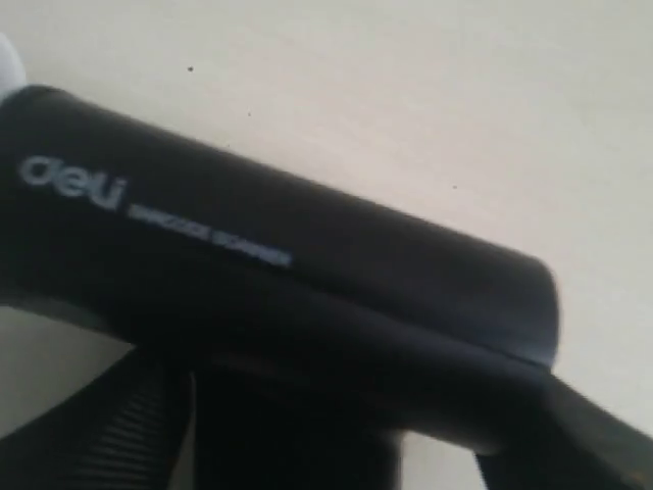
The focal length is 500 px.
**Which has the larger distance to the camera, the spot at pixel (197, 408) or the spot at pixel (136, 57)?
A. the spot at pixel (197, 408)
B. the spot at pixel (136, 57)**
B. the spot at pixel (136, 57)

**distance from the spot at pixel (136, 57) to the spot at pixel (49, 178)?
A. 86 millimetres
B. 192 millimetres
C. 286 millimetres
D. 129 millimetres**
A. 86 millimetres

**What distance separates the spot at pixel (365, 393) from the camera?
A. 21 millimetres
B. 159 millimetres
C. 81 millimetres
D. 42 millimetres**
C. 81 millimetres

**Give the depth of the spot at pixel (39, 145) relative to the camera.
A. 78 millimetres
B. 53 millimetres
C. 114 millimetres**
A. 78 millimetres

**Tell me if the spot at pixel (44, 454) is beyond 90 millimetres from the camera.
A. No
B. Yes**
A. No

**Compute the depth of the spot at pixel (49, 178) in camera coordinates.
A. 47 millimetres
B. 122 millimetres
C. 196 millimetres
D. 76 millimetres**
D. 76 millimetres

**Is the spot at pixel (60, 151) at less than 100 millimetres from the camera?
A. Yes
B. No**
A. Yes

